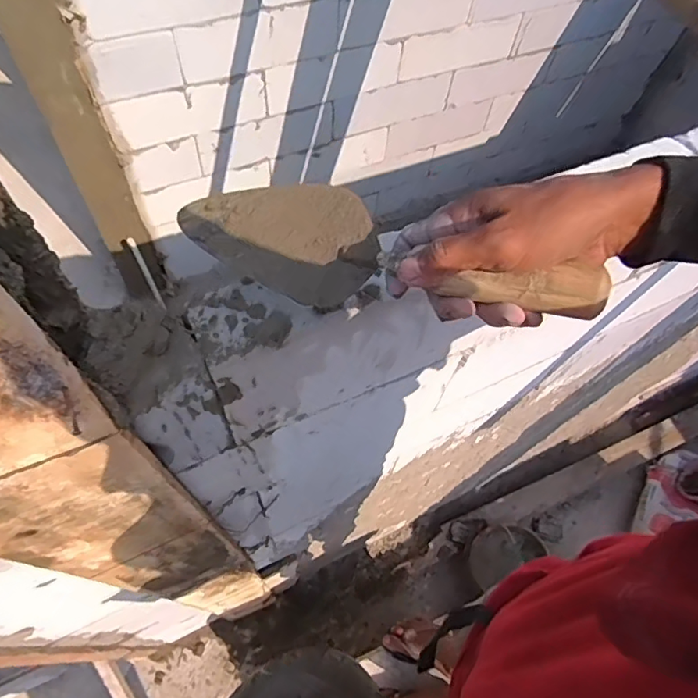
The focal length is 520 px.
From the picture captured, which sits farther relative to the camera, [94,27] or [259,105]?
[259,105]

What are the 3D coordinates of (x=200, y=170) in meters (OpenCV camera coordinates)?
(-0.590, -0.707, 2.068)

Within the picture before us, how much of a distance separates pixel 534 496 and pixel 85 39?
2.191m

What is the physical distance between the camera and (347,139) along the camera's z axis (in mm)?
2280

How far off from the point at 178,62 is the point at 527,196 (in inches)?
70.04

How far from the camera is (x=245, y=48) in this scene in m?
1.775

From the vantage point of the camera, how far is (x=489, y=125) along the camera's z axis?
101.39 inches

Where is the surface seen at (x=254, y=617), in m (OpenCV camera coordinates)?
(-0.330, 0.934, 1.812)

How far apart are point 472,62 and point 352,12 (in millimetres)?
698

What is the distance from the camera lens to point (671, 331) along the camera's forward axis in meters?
1.200

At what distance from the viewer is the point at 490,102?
2.471m

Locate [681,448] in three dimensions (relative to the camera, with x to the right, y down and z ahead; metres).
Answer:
(1.373, 0.411, 2.155)

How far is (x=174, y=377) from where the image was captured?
0.430m

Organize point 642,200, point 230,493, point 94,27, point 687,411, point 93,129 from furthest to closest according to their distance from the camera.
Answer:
1. point 687,411
2. point 93,129
3. point 94,27
4. point 230,493
5. point 642,200

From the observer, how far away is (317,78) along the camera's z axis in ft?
6.529

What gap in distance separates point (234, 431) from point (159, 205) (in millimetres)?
1780

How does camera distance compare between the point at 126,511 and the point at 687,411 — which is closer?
the point at 126,511

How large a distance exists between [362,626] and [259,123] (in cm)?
191.7

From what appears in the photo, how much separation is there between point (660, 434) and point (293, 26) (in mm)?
2116

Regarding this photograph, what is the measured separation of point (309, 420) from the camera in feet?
2.099

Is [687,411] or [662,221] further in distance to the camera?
[687,411]

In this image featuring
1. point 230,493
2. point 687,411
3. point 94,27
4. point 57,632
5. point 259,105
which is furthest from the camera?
point 687,411

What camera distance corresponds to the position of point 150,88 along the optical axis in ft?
5.733
